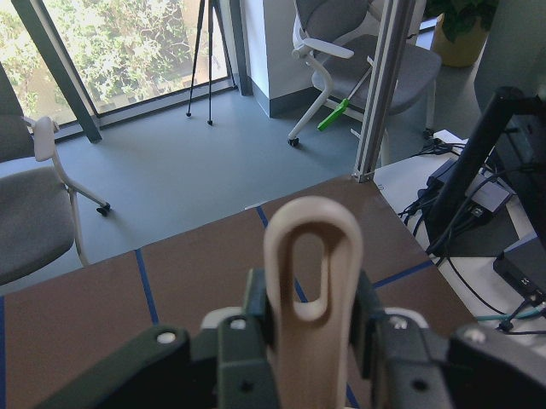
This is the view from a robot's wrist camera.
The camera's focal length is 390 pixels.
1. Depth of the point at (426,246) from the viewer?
Depth: 747 millimetres.
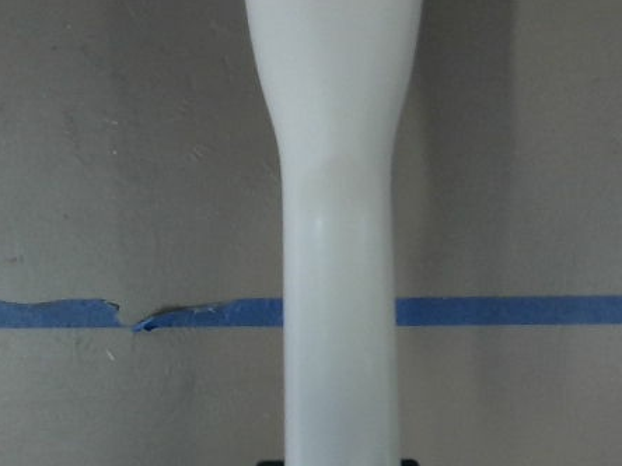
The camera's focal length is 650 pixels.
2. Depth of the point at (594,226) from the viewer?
Depth: 206 millimetres.
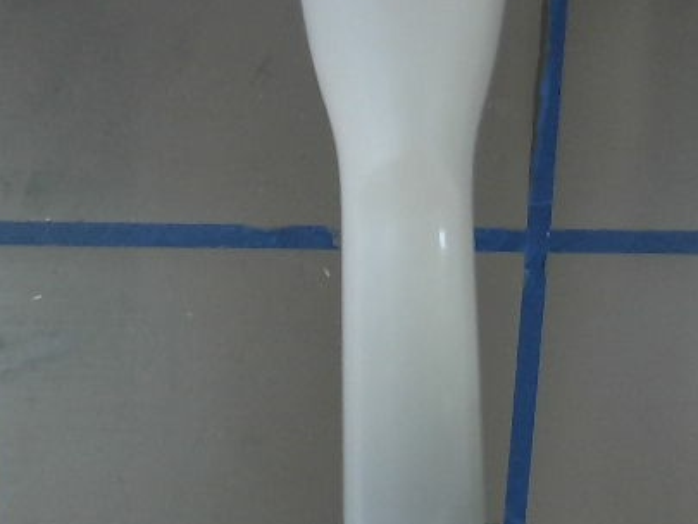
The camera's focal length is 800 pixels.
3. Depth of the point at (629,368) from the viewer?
Depth: 340 millimetres.
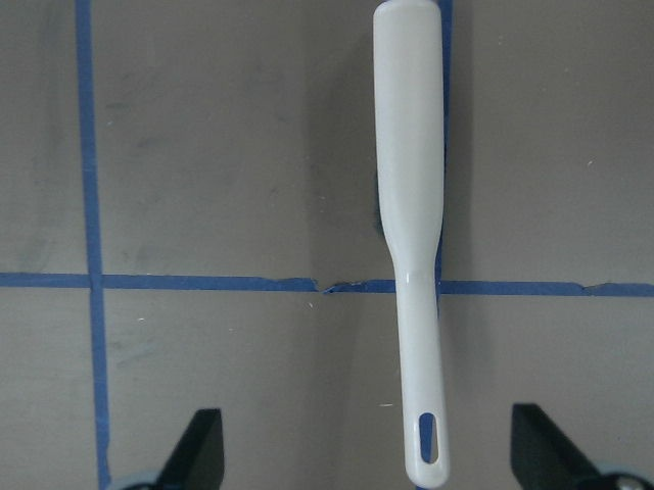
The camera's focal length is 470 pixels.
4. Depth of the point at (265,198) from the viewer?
Depth: 326 millimetres.
